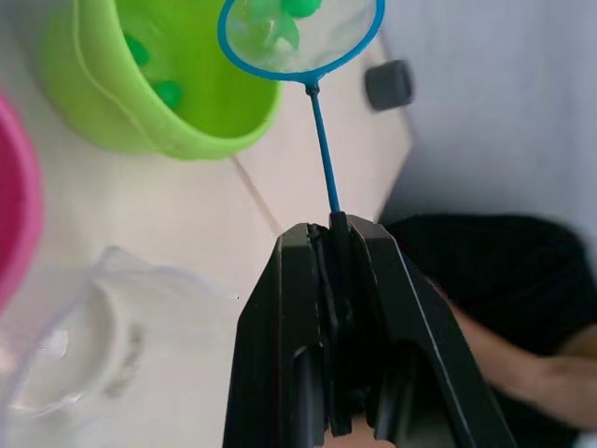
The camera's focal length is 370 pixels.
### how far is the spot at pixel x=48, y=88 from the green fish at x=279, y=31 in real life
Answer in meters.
0.127 meters

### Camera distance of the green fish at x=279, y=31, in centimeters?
16.2 centimeters

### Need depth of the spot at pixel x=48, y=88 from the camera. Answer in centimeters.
19.0 centimeters

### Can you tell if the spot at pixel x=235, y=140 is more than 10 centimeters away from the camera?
Yes

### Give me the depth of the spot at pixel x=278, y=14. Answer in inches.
6.4 inches

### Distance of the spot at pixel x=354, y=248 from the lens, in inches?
3.0 inches

